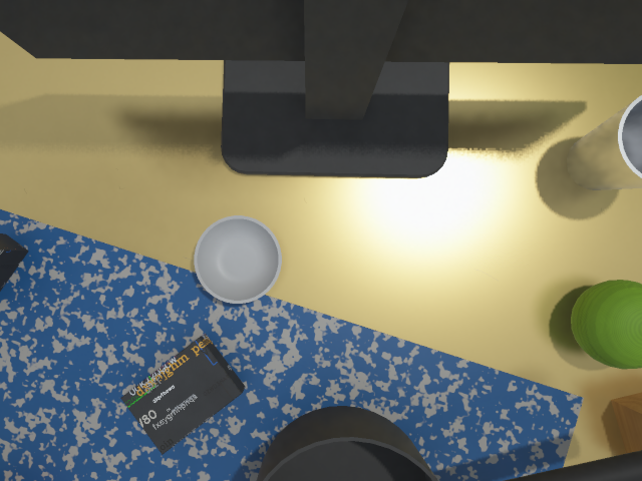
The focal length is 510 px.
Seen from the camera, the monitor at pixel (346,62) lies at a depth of 355 millimeters.
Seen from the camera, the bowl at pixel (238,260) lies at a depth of 491 millimeters.
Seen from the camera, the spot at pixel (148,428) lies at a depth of 459 millimeters.
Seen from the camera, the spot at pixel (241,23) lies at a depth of 353 millimeters.
